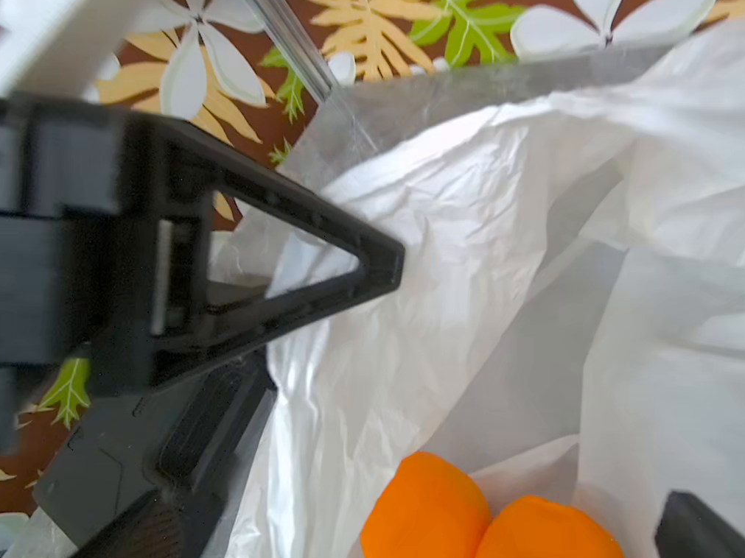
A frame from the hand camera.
Operator: In the direction the gripper is pointing, how far off is the orange at (429,518)? No need to be exact. Don't use digits.
Robot: twelve centimetres
